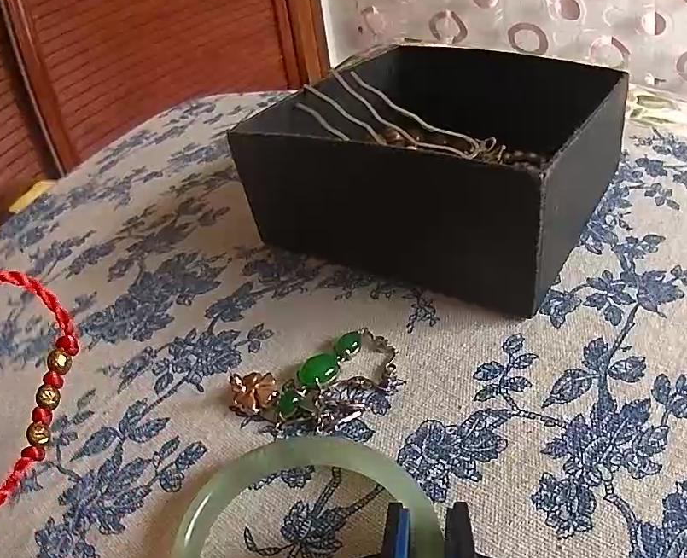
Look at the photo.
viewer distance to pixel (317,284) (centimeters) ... 20.8
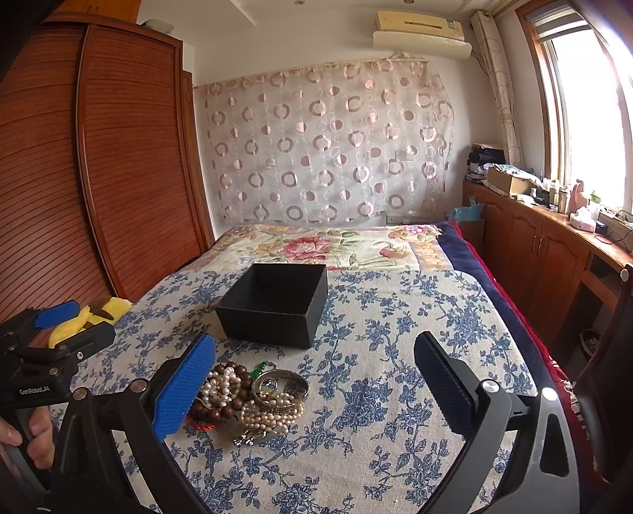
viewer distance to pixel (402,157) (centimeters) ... 186.5
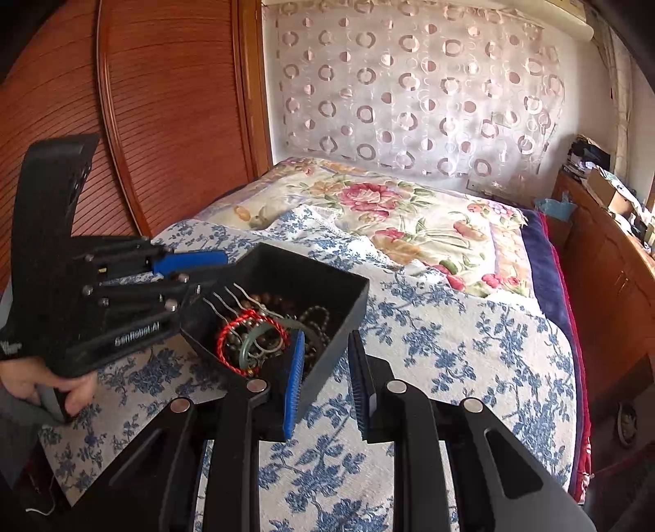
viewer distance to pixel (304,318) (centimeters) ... 25.4
